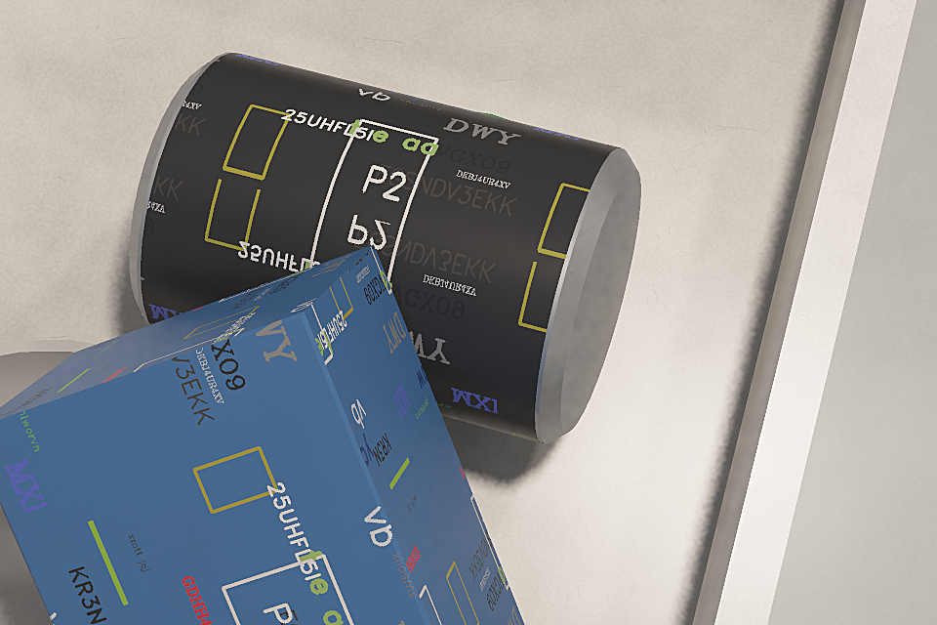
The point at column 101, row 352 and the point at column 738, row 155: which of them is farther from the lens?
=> point at column 738, row 155
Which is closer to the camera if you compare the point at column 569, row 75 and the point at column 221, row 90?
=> point at column 221, row 90
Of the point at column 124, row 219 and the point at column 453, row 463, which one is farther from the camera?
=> point at column 124, row 219
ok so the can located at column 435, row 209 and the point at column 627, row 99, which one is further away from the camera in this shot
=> point at column 627, row 99
